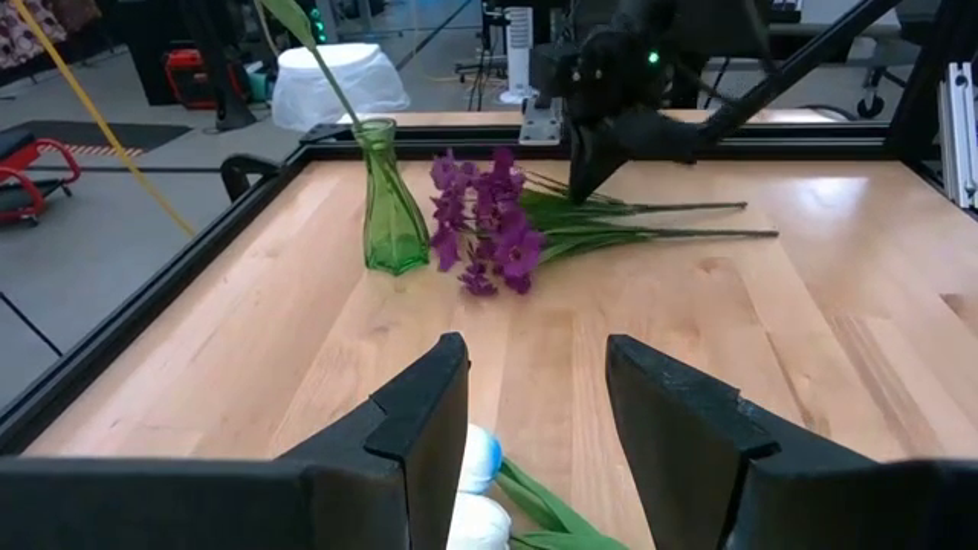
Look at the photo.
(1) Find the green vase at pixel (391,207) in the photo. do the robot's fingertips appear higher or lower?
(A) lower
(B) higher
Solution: (A) lower
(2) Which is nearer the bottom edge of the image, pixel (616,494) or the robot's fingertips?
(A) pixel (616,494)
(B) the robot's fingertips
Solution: (A) pixel (616,494)
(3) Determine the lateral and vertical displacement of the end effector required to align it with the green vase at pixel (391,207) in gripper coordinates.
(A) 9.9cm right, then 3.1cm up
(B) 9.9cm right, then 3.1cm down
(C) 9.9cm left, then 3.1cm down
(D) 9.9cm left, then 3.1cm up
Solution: (C) 9.9cm left, then 3.1cm down
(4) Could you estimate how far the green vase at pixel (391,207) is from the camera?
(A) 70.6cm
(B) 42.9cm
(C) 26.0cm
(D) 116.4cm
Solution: (B) 42.9cm
